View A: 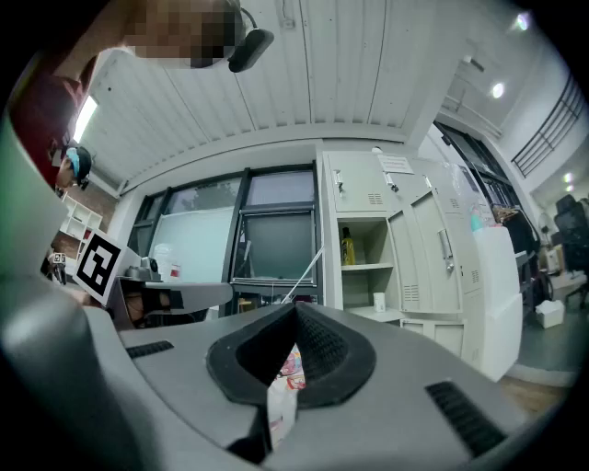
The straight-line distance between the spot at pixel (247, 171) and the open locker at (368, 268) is 1.9 meters.
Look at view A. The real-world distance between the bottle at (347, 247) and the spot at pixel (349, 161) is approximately 0.5 meters.
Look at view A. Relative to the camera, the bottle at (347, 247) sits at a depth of 0.7 meters.
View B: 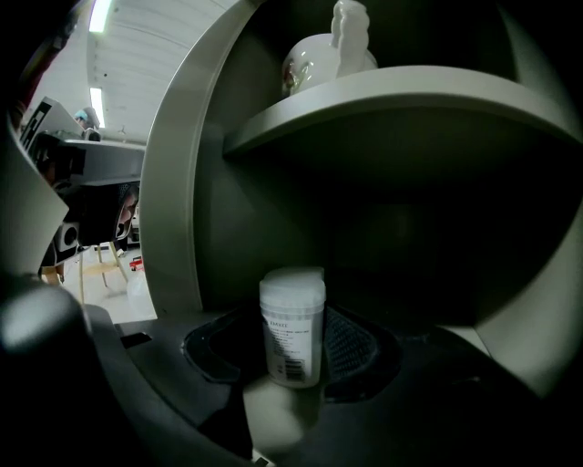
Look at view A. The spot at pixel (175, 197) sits 2.0 meters from the camera.
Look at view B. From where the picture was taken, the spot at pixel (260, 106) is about 0.1 meters away.
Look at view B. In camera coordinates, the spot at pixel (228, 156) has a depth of 0.1 meters.
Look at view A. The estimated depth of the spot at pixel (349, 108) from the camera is 1.3 meters.
